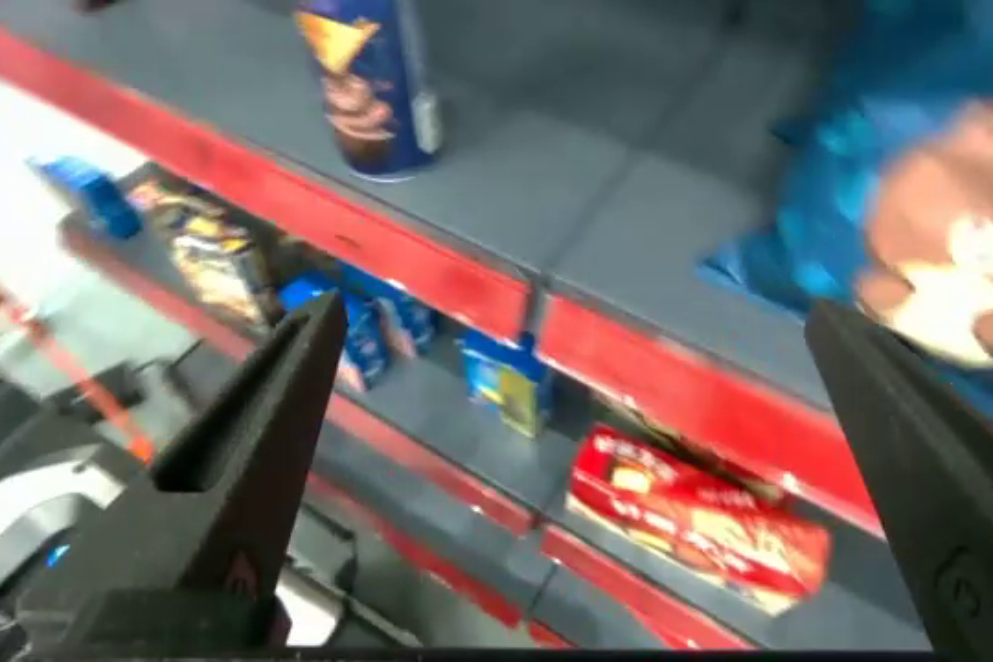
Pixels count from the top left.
- Would a block dropped immediately to the image-right of the red packet at x=697, y=517 crowd the space between the red packet at x=697, y=517 and the can at x=372, y=83?
= no
- If the gripper traveled in a straight line from the camera to each object, which trip would be shorter, the can at x=372, y=83 or the red packet at x=697, y=517?
= the can
- If the camera had to dodge the bag at x=984, y=203, which way should it dodge, right or left?
= left
- Counting the can at x=372, y=83 and the red packet at x=697, y=517, how many lie further right in the image than the red packet at x=697, y=517: none or one?
= none
- With two side-by-side cameras at this spot, which would have the bigger pixel offset between views: the red packet at x=697, y=517 or the can at x=372, y=83?
= the can
